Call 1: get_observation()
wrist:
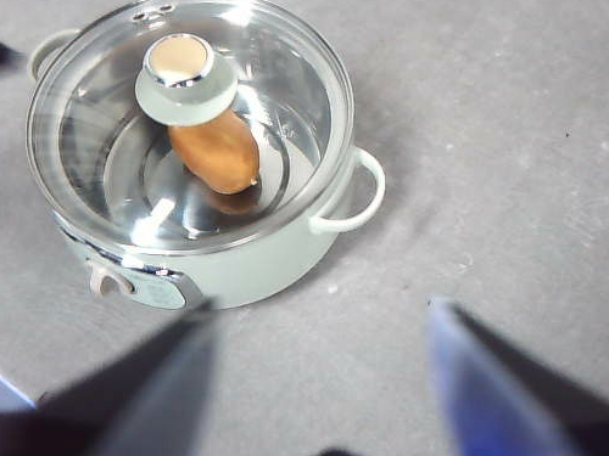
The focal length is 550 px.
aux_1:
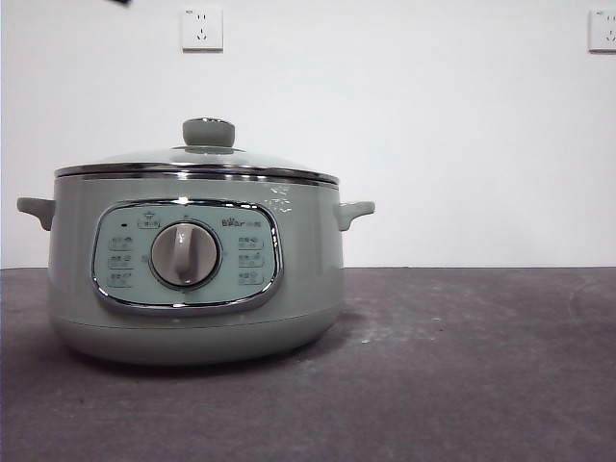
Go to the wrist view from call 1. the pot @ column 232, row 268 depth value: 39.3cm
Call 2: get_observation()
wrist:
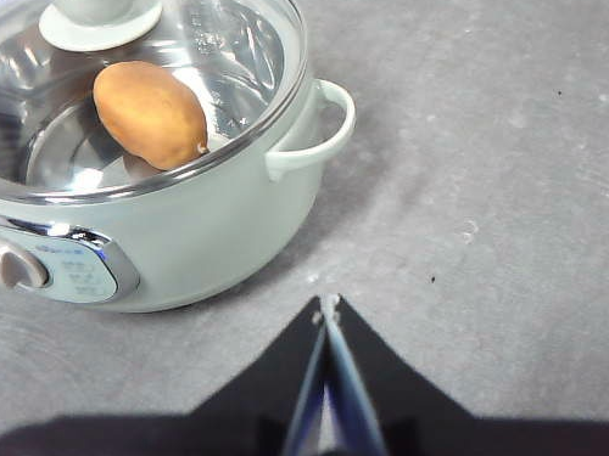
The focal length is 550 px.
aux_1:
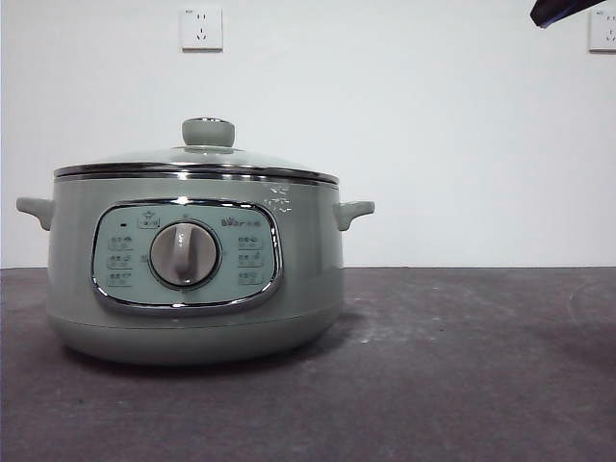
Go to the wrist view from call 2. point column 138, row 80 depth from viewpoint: 37.0cm
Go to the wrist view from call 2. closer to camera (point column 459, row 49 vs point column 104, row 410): point column 104, row 410
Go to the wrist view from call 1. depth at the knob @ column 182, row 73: 35.9cm
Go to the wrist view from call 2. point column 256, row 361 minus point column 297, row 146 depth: -23.2cm
